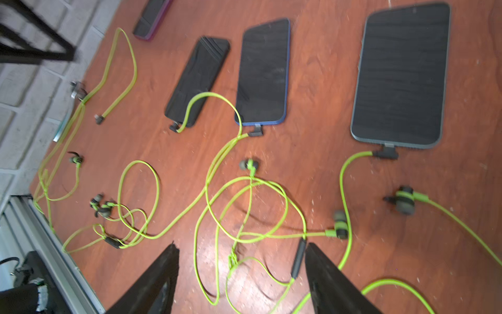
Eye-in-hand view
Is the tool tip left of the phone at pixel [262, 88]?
yes
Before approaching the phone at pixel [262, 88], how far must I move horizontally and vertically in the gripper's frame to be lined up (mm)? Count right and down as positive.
24, -55
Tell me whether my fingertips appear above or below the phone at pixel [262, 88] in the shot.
below
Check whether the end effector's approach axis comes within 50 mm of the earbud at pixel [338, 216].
no
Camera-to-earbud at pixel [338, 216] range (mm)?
170
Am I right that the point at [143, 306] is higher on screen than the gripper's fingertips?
no
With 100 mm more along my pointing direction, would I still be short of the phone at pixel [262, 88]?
yes
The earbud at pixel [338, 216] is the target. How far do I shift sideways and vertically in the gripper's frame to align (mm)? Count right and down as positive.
92, 38
